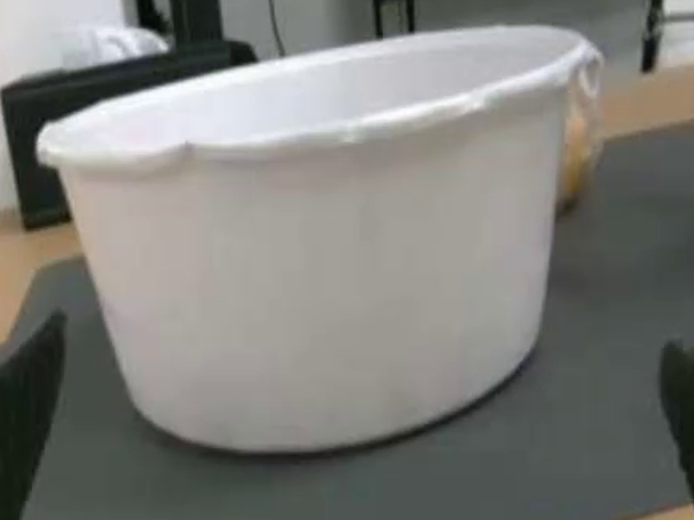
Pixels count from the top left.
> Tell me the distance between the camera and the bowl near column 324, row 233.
24.8 centimeters.
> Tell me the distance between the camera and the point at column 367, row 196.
24.6 centimeters.
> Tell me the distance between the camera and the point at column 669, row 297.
36.6 centimeters.
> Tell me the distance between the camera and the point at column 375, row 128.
23.6 centimeters.
